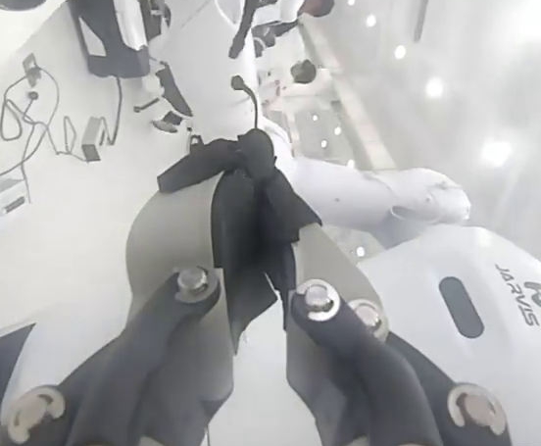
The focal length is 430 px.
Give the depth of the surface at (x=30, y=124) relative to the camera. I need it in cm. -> 179.2 cm
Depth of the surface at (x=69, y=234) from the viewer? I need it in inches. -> 85.5 in
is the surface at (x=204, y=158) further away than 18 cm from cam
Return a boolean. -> False
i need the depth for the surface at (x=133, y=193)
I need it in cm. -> 324.7 cm
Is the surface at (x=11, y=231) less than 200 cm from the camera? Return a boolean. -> True
